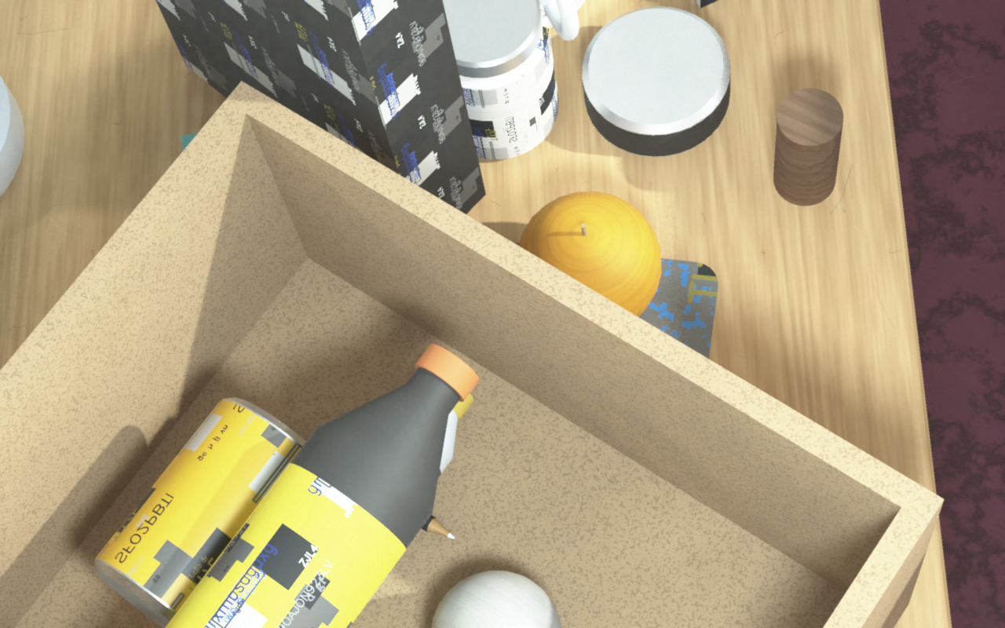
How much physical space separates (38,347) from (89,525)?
166 millimetres

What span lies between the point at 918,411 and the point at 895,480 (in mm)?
200

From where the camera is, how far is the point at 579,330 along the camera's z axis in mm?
944

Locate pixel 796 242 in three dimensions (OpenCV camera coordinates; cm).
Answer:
(16.6, -4.1, 111.6)

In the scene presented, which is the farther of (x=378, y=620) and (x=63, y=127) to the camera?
(x=63, y=127)

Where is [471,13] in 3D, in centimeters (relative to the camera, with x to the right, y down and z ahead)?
(-1.7, -16.3, 107.3)

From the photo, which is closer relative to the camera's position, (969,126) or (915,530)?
(915,530)

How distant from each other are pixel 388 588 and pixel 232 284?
0.604 feet

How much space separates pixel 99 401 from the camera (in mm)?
1012

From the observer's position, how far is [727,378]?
0.903 meters

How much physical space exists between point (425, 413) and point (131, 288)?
161 mm

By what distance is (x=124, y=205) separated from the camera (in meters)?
1.167

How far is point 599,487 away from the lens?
106.4 cm

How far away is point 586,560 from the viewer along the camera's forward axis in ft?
3.439

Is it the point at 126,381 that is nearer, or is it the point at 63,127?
the point at 126,381

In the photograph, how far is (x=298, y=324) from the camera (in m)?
1.120

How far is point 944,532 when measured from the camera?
5.974 feet
